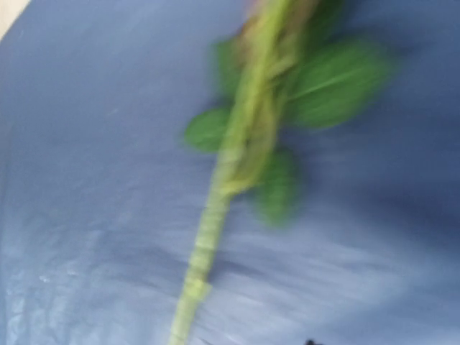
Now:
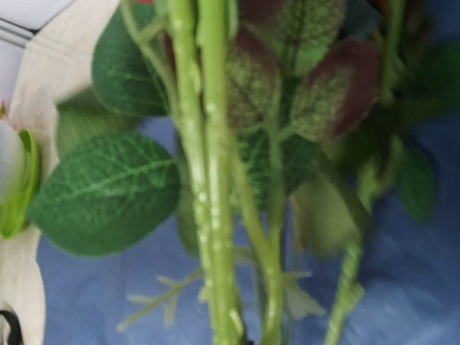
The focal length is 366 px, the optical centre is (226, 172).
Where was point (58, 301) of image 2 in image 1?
out of view
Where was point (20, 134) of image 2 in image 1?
out of view
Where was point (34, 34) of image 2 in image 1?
out of view
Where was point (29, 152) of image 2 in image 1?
out of view
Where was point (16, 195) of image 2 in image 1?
out of view
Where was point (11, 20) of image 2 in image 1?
out of view
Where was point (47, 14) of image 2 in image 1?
out of view
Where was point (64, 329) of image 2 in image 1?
out of view
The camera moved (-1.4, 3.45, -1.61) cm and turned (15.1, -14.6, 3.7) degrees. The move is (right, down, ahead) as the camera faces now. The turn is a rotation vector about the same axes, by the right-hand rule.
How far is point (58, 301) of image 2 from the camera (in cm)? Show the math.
In image 1: out of view, so can't triangulate
Depth by eye ≈ 33.3 cm
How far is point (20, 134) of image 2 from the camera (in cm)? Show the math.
In image 1: out of view, so can't triangulate
Depth by eye ≈ 44.7 cm
